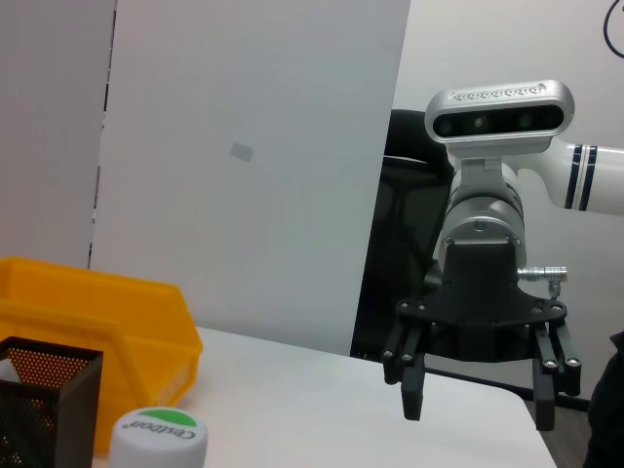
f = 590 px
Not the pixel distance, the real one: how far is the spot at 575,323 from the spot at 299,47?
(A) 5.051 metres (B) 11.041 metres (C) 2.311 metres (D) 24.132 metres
C
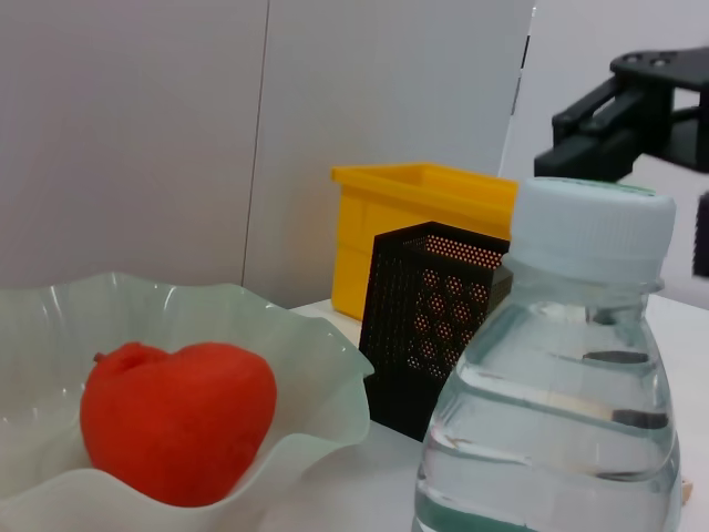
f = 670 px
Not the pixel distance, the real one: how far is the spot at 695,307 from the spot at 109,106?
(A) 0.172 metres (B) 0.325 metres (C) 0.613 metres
C
